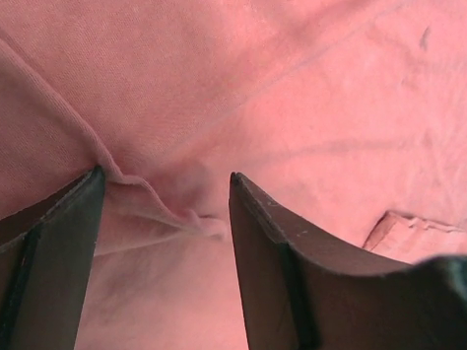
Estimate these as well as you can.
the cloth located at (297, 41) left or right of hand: right
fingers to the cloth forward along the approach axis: 0.068 m
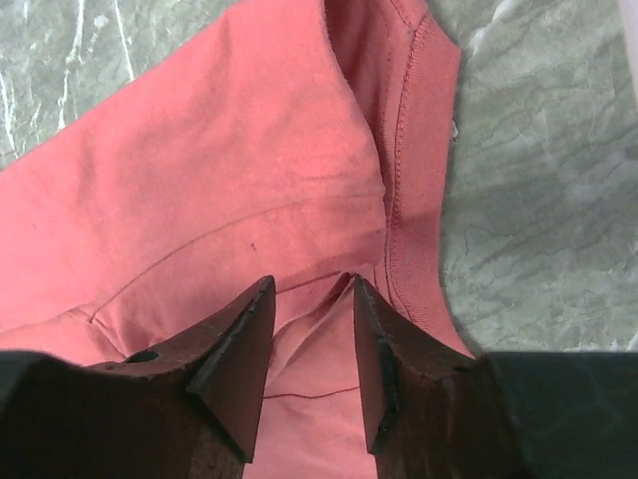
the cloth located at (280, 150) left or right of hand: left
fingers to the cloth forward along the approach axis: 0.056 m
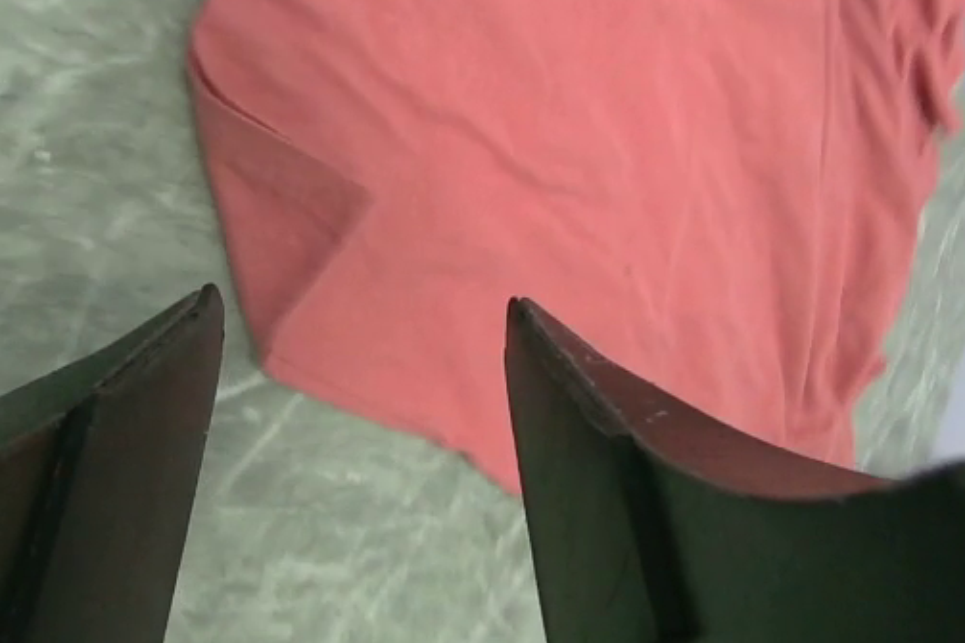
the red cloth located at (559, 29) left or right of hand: right
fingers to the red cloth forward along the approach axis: 0.212 m
